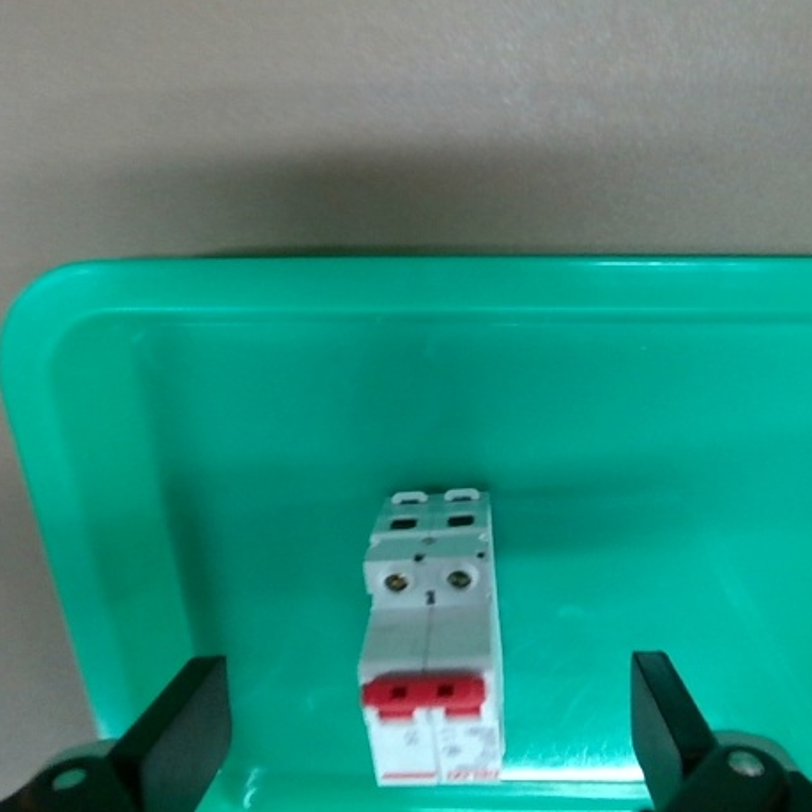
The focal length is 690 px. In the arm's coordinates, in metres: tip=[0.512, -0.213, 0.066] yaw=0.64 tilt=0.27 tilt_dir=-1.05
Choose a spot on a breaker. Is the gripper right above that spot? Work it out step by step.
Breaker: pixel (428, 611)
Spot straight below the gripper: (438, 589)
Gap right in the picture ≈ -0.003 m
Gap up in the picture ≈ -0.005 m
Picture right, in the arm's axes = (cos(yaw), sin(yaw)) = (cos(0.64), sin(0.64)) = (0.802, 0.597)
Picture up, in the arm's axes = (-sin(yaw), cos(yaw)) = (-0.597, 0.802)
Move = gap right × picture right + gap up × picture up = -0.003 × (0.802, 0.597) + (-0.005) × (-0.597, 0.802) = (0.001, -0.006) m
Target = tip + move = (0.512, -0.213) + (0.001, -0.006) = (0.513, -0.219) m
Distance to move = √(0.001² + (-0.006)²) = 0.006 m
Lined up (within 0.02 m)? 0.006 < 0.02, so yes
